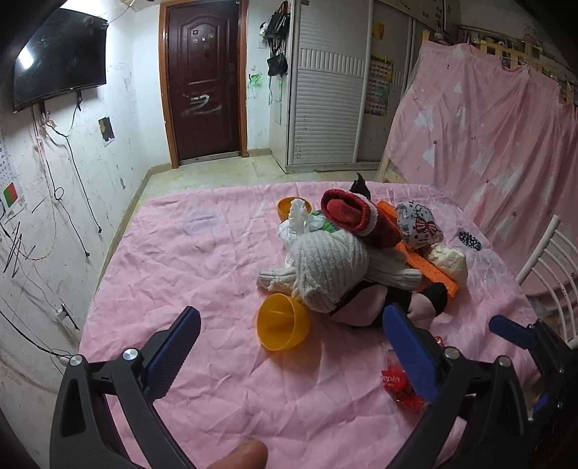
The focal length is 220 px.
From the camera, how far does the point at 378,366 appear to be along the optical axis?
0.14 meters

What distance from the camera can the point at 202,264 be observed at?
217mm

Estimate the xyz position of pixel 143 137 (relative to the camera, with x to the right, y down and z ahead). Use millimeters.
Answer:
(-1597, -1177, 1814)

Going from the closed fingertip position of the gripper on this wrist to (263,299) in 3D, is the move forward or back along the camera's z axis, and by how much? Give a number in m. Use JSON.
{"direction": "forward", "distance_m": 0.061}

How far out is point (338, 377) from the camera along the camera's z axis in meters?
0.14

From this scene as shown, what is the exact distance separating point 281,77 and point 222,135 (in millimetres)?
1002

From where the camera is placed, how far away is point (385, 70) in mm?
1561

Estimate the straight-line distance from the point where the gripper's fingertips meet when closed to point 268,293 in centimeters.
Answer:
6.9

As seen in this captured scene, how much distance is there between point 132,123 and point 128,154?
0.37 meters

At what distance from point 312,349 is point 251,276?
3.53 inches

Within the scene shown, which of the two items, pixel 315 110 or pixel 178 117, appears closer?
pixel 315 110

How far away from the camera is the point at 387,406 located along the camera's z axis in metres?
0.12

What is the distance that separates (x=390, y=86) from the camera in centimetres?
169.0

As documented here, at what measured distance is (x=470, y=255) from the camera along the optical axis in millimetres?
243

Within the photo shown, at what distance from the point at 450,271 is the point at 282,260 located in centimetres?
17.9

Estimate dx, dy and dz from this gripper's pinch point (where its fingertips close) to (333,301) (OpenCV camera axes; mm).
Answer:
(30, 3, 17)

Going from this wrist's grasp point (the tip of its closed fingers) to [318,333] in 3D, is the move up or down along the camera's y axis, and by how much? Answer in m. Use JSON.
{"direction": "down", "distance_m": 0.036}

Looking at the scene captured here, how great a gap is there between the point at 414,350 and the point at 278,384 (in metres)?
0.10

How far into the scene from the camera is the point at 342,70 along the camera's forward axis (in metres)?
1.47

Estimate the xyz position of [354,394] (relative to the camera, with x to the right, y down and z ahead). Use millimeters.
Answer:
(46, 107, 129)

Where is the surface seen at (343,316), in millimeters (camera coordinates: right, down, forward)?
(41, 54, 162)

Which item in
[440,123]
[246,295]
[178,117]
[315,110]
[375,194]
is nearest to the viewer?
[246,295]

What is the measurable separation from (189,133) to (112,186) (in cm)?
118.3

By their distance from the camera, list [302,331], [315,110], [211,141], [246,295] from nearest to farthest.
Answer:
[302,331] → [246,295] → [315,110] → [211,141]

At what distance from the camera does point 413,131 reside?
4.203 feet

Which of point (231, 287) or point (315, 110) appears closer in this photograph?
point (231, 287)

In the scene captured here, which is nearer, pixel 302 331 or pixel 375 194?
pixel 302 331
